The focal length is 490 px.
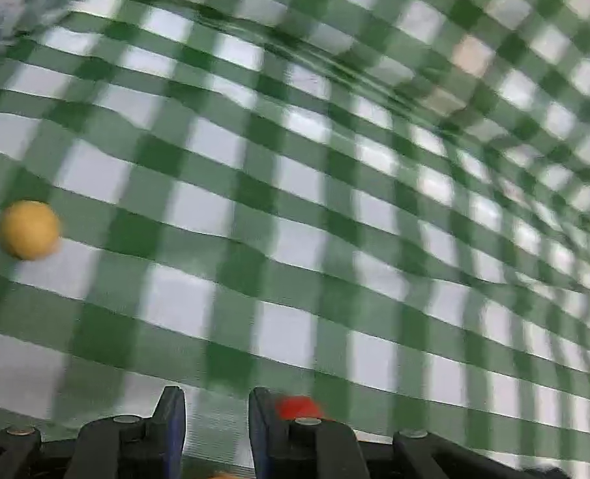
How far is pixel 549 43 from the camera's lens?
39.1cm

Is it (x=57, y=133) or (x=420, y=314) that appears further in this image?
(x=420, y=314)

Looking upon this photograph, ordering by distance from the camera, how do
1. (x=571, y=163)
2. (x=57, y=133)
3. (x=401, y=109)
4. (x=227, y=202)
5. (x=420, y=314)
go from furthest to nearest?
(x=571, y=163) > (x=401, y=109) > (x=420, y=314) > (x=227, y=202) > (x=57, y=133)

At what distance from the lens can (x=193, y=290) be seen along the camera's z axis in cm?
24.2

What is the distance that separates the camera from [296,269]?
11.14 inches

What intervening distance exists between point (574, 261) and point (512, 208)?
0.11m

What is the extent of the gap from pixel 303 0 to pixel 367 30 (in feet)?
0.20

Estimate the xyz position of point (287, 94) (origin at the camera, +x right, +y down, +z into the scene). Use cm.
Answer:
(-0.4, -11.5, 37.3)

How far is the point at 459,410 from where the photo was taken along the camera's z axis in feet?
0.98

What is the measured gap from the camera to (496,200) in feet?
1.46

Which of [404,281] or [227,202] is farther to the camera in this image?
[404,281]

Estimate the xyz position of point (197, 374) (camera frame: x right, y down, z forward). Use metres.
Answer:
(-0.046, 0.064, 0.220)

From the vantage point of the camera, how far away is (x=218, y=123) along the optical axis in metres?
0.32

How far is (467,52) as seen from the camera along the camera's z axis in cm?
40.0

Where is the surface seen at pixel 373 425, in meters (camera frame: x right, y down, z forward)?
(0.047, 0.105, 0.261)

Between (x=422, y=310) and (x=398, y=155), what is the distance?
0.464 ft

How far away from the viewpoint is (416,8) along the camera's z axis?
1.218 feet

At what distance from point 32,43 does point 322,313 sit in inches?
10.30

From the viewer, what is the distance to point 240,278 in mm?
261

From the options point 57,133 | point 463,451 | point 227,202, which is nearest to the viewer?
point 463,451

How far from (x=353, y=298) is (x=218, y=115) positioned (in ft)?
0.49

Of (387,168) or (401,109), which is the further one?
(401,109)

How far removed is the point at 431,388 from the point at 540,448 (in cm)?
12.9
